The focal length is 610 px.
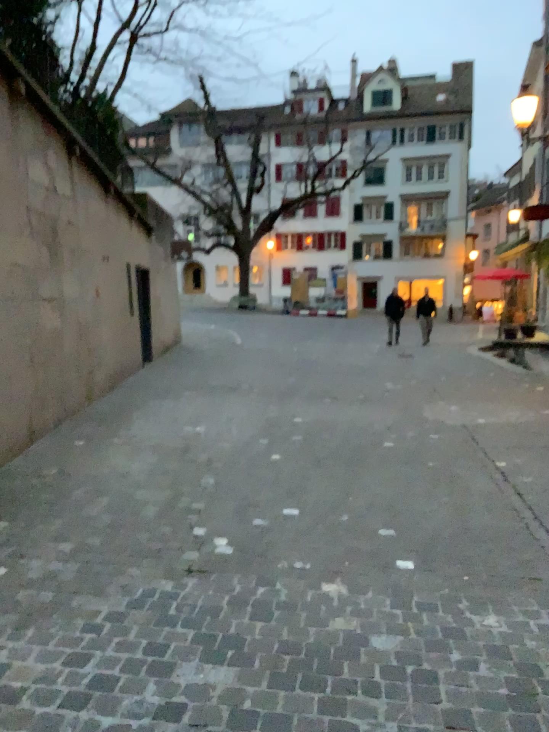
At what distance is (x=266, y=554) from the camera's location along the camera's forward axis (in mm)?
3162

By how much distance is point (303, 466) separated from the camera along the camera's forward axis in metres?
4.73

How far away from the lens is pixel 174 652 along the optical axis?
2301 millimetres

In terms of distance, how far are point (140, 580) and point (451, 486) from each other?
95.3 inches

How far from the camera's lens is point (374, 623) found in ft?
8.31

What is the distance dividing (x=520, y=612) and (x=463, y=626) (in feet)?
1.05

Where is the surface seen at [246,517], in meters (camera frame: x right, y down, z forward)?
(-0.16, 0.96, 3.66)

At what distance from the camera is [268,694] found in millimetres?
2094

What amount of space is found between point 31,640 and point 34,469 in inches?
89.6

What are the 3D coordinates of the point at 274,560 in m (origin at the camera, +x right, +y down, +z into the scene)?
(0.01, 1.03, 3.10)

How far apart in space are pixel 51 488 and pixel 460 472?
2.96 metres

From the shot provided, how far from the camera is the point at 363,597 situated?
2.74 m

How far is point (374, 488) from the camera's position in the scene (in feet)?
14.0

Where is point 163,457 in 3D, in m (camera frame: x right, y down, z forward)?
(-0.87, 0.78, 4.81)

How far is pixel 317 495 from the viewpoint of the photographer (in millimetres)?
4113

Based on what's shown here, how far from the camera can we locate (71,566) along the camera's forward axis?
296 cm

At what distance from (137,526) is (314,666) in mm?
1535
